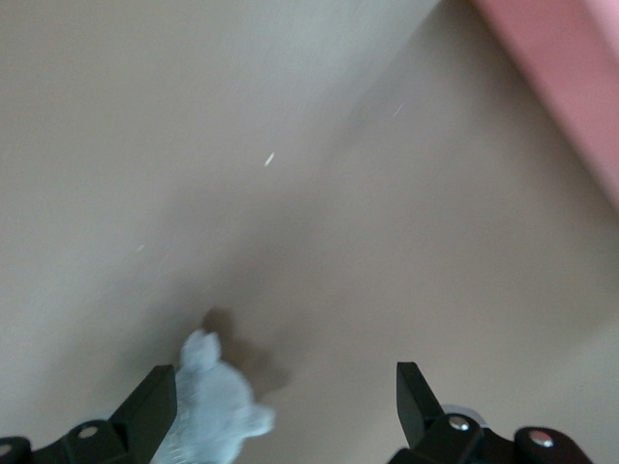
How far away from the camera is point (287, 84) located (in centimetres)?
29.4

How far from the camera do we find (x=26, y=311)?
1.047 ft

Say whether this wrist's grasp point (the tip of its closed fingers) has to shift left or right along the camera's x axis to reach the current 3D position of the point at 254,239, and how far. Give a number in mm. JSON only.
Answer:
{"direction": "left", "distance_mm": 38}

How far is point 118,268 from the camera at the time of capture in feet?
1.04

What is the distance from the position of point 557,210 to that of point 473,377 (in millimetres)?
185

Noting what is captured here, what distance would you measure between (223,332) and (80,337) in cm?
12.6

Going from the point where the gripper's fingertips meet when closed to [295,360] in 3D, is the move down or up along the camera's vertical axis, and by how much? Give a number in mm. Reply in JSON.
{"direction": "down", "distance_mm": 61}

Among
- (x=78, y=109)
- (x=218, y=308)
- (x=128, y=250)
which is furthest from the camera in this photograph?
(x=218, y=308)

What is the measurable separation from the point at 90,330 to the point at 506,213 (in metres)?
0.39

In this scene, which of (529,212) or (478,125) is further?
(529,212)

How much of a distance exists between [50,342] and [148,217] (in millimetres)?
146

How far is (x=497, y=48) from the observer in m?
0.30

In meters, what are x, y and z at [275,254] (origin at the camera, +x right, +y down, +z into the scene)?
(-0.032, 0.019, 0.329)

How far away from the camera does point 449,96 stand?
1.011ft

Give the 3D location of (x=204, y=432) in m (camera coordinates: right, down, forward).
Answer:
(-0.090, 0.167, 0.311)

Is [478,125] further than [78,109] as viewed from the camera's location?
Yes

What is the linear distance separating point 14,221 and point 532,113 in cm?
44.0

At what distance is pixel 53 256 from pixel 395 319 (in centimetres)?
30.6

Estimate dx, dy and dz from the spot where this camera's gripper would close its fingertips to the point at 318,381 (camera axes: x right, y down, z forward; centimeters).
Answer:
(1.8, 8.5, 20.3)

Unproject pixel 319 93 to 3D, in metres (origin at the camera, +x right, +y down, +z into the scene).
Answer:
(0.006, -0.112, 0.298)

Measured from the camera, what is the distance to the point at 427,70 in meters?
0.30

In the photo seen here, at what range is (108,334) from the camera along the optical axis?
0.33m

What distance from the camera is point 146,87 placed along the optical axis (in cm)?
28.5

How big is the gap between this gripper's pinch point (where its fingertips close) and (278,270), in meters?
0.17

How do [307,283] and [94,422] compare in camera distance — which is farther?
[307,283]

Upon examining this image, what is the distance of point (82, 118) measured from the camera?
28.6 cm

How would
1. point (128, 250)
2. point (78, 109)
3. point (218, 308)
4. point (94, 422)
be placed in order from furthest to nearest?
point (218, 308)
point (128, 250)
point (78, 109)
point (94, 422)
